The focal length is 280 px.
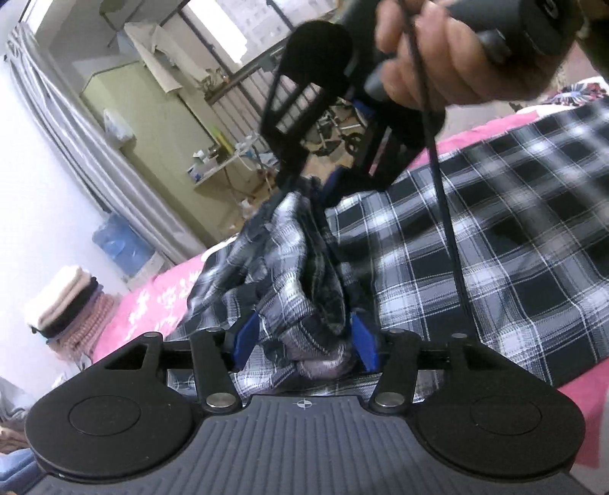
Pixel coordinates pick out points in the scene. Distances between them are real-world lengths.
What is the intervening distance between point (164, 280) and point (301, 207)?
48.1cm

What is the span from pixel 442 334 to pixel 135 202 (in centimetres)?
179.1

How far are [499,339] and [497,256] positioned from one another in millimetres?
60

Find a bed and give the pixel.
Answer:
[159,293]

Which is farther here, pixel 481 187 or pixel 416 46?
pixel 481 187

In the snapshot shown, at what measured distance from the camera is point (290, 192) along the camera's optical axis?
0.632 feet

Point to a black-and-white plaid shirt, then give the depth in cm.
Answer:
[495,236], 16.5 cm

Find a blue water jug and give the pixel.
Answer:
[122,243]

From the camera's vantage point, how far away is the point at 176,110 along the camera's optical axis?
6.633 feet

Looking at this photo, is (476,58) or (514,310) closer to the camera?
(476,58)

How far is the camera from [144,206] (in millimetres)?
1528

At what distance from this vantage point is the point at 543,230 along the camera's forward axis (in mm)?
141

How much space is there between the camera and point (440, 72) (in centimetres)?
7.7

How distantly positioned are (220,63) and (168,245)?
87.09 inches

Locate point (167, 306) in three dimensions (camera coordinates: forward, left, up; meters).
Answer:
(0.439, 0.236, -0.096)

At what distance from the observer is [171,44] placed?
194.5 cm

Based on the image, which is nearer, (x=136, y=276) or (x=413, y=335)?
(x=413, y=335)

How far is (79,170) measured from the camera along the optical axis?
1361 millimetres

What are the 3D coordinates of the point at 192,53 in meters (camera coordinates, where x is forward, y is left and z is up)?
(2.270, 1.182, 2.049)

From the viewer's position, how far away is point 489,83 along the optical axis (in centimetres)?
6.9
